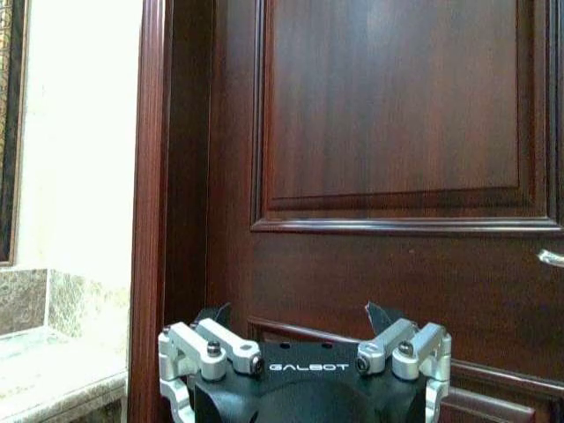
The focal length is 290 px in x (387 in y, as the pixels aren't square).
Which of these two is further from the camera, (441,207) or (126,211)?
(126,211)

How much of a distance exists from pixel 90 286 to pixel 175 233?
0.250m

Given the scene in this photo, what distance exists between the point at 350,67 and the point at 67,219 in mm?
744

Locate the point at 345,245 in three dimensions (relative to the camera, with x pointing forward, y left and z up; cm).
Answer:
(46.2, -9.3, -3.5)

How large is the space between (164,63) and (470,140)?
0.514 m

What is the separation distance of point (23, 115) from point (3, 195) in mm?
154

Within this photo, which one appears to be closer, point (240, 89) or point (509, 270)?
point (509, 270)

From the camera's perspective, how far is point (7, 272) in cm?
67.2

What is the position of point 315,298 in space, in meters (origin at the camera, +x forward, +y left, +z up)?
(0.484, -0.048, -0.104)

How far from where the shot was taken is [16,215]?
0.687 m

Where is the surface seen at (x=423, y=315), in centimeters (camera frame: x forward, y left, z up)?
(39.8, -18.9, -10.3)

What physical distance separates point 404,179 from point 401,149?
34 mm

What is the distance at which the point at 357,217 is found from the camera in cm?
45.4

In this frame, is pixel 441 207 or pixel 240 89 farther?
pixel 240 89

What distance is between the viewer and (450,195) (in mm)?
388

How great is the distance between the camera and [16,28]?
68.9cm

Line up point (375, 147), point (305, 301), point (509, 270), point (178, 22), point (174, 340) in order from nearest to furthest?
1. point (174, 340)
2. point (509, 270)
3. point (375, 147)
4. point (305, 301)
5. point (178, 22)

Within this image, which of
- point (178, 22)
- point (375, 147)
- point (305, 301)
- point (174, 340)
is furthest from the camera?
point (178, 22)

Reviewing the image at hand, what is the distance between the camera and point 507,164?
357 mm

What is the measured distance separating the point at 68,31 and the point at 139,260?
626mm

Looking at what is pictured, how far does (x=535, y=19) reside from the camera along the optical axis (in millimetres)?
349

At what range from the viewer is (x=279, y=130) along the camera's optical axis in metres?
0.535

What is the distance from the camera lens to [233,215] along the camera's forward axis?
0.582 metres
